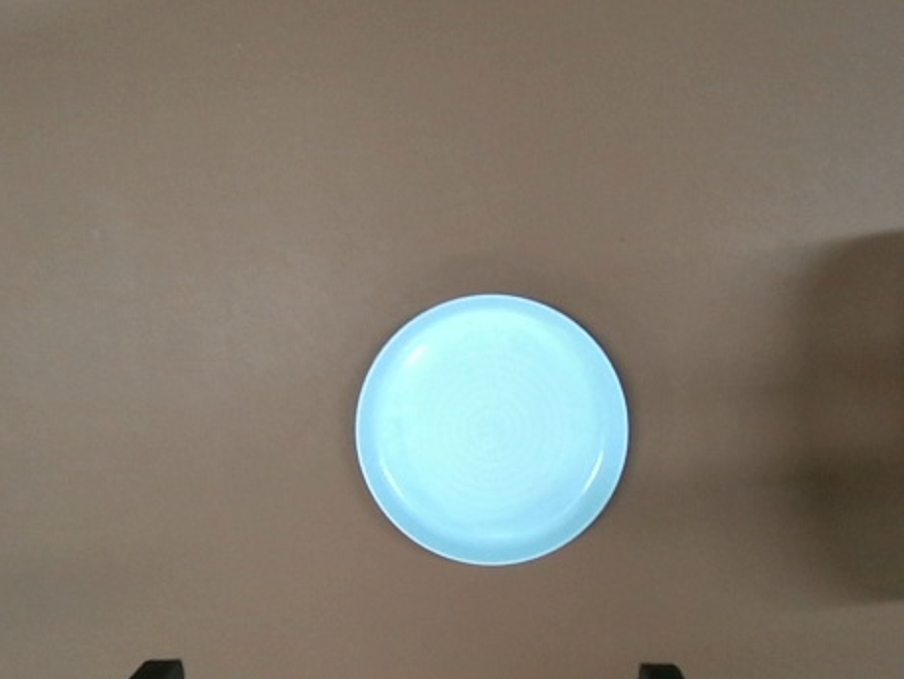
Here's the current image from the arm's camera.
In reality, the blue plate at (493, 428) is 0.187 meters wide.
